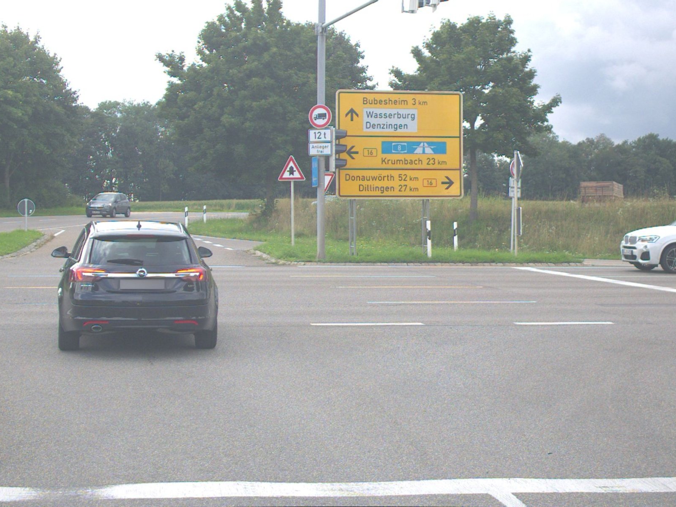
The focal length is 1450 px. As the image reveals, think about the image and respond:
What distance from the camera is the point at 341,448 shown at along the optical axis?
10167 mm

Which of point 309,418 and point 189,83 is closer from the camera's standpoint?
point 309,418

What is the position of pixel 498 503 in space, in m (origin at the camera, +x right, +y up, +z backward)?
(0.92, -1.42, -8.31)

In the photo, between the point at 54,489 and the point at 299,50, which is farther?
the point at 299,50

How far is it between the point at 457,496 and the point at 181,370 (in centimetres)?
686

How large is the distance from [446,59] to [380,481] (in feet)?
156

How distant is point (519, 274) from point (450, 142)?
6434mm

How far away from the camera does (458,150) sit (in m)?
38.3

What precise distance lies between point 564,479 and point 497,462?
798mm

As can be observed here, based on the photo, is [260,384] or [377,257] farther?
[377,257]

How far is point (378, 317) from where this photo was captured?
2157cm

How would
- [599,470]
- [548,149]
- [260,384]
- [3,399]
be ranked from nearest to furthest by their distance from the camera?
1. [599,470]
2. [3,399]
3. [260,384]
4. [548,149]

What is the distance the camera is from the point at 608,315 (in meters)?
22.5

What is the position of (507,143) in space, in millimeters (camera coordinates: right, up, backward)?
(6336, 4060, -53968)

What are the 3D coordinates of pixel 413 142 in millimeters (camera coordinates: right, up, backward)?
(1989, 2888, -37984)

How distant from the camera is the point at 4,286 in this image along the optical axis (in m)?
26.5

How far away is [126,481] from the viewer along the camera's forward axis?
884cm

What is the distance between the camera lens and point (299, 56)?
68.6 meters

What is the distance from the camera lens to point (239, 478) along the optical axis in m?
9.00

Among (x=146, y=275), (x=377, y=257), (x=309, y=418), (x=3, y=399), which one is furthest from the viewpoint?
(x=377, y=257)

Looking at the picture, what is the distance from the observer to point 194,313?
15765 mm

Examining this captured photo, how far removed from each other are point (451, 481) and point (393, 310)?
13.7 metres

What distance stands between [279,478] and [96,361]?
717 centimetres
